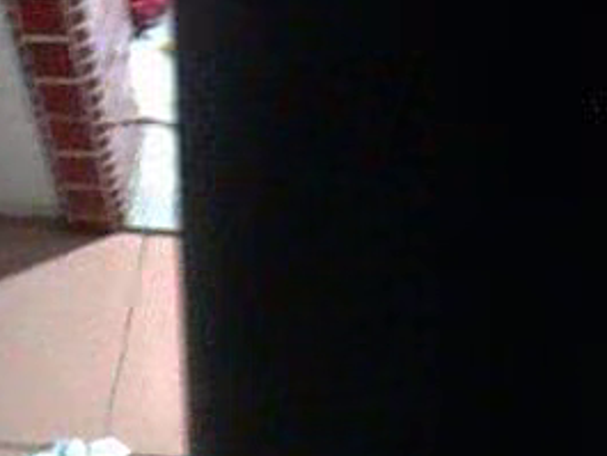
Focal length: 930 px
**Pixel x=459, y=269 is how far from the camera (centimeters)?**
Around 5.6 centimeters.

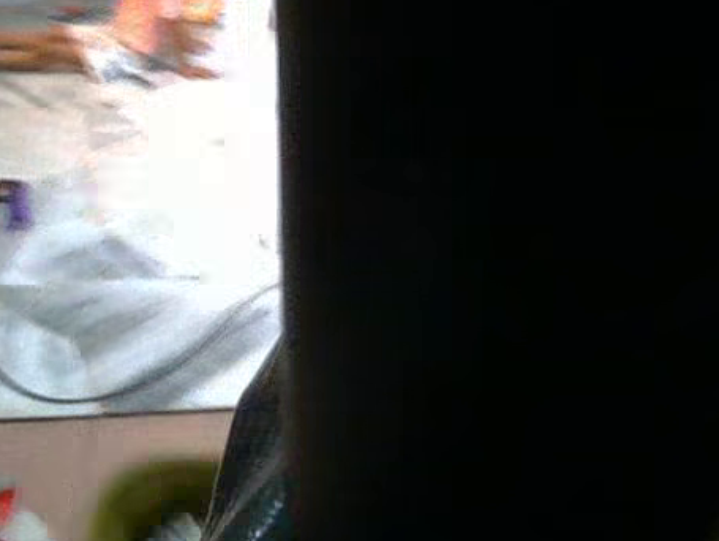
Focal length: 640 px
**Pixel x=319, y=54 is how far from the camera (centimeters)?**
Around 6.5 centimeters.

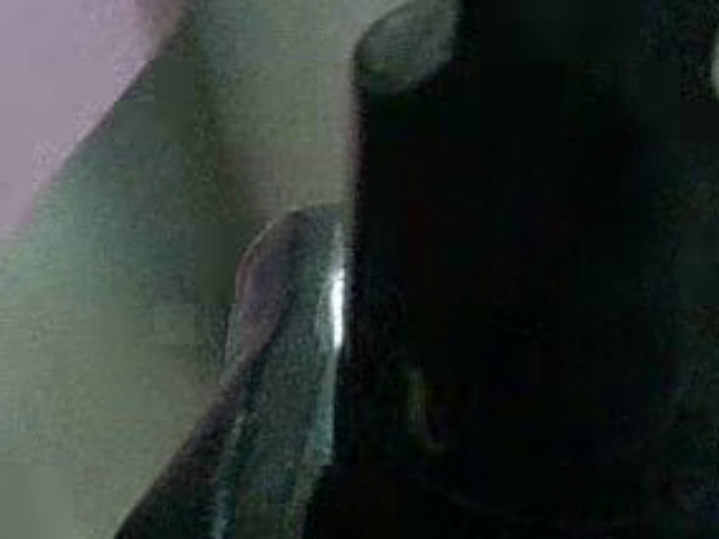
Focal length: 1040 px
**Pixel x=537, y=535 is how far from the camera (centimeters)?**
Around 5.7 centimeters.

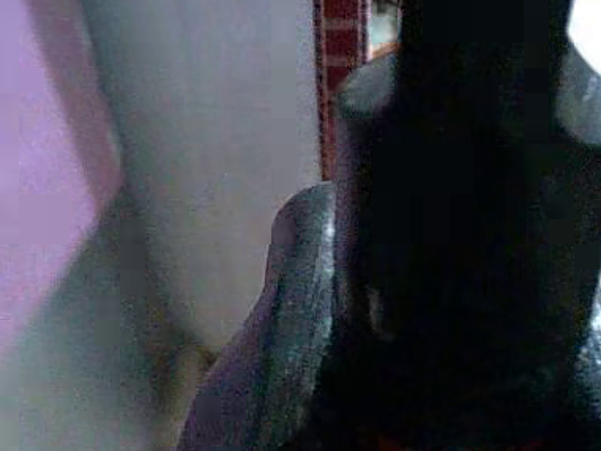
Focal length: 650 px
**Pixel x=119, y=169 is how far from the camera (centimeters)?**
Around 83.7 centimeters.

